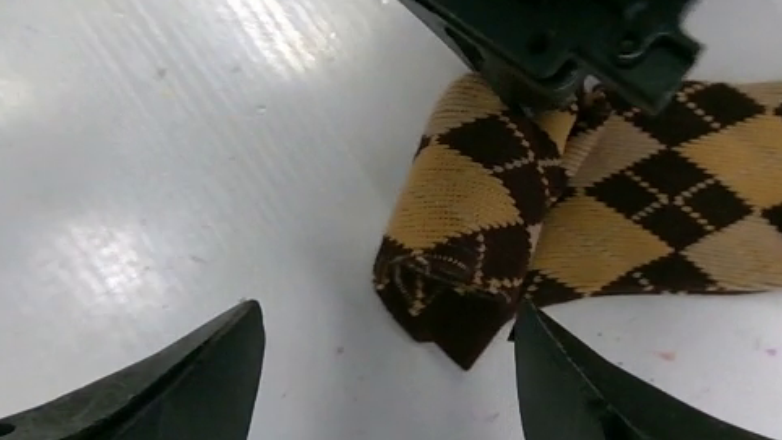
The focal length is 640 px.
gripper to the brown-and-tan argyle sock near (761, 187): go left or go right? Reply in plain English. Should be right.
